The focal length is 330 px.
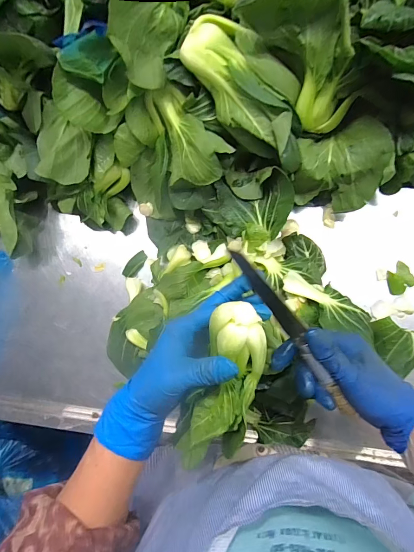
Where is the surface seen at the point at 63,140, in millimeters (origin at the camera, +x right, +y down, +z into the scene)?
(-183, -173, 419)

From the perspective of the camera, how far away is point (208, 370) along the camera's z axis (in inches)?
9.65

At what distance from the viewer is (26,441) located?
1085 millimetres

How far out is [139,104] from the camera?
0.415 metres

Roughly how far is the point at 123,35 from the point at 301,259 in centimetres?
33.1

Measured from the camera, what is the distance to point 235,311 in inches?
9.41

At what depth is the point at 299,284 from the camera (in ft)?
1.336

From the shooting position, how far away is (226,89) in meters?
0.368

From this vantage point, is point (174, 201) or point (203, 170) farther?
point (174, 201)

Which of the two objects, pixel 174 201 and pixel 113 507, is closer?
pixel 113 507

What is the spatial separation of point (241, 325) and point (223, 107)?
273 millimetres

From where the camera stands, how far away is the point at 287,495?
0.689ft

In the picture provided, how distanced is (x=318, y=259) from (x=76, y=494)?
0.372 m

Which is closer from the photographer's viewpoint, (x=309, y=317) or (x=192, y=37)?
(x=192, y=37)

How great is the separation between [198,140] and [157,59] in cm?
10.4

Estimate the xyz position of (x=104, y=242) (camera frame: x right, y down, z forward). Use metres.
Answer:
(-0.162, -0.052, 0.519)

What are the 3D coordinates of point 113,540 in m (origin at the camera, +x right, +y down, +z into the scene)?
(-0.078, 0.220, 0.274)

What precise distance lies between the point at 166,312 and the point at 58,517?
226mm

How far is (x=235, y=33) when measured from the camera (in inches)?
14.00

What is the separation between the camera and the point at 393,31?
0.352m

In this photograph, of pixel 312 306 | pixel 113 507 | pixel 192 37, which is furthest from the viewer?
pixel 312 306

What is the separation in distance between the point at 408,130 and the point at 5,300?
24.06 inches

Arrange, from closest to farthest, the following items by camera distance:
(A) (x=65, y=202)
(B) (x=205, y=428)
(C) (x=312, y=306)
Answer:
1. (B) (x=205, y=428)
2. (C) (x=312, y=306)
3. (A) (x=65, y=202)
